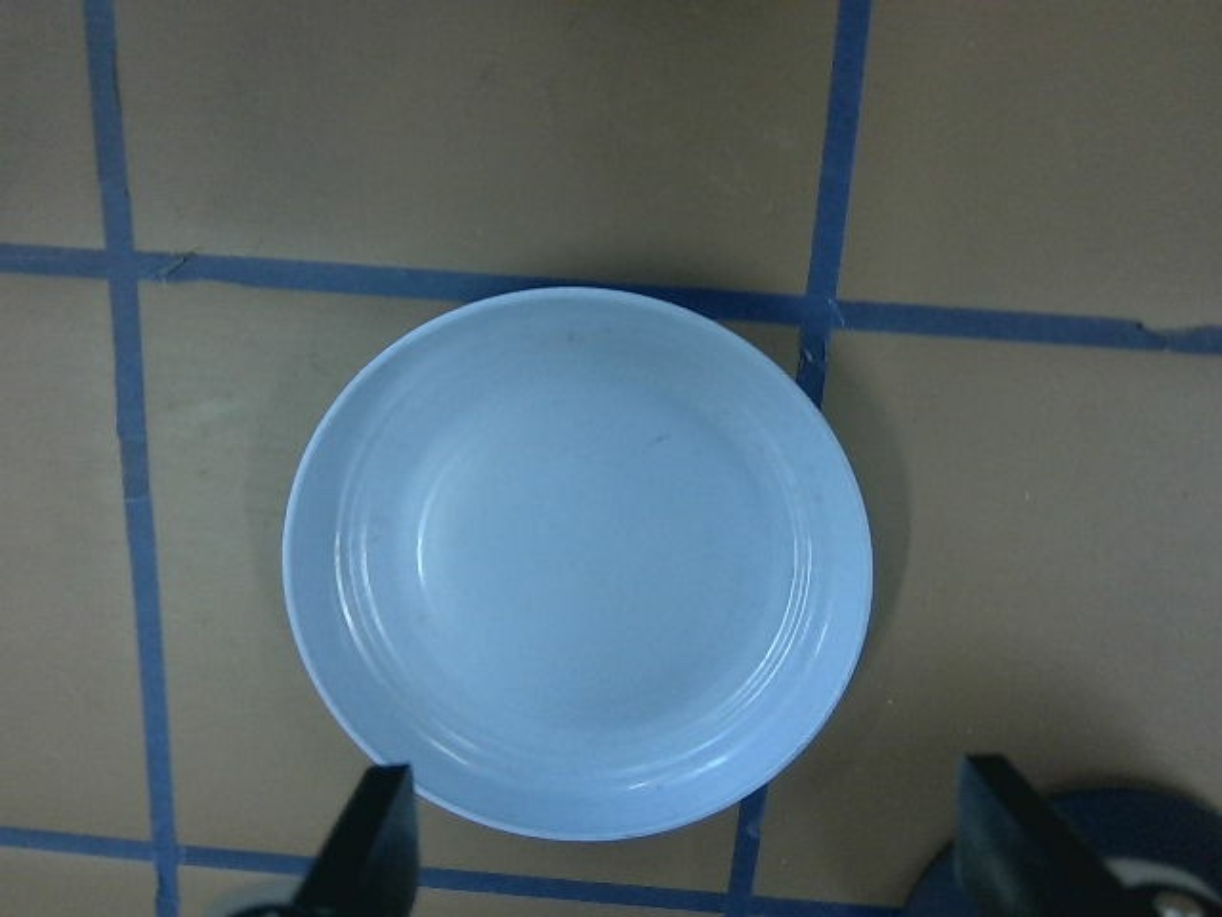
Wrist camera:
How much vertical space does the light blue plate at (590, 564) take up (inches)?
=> Its top is 0.9in up.
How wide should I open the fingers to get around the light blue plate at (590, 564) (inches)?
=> About 7.8in across.
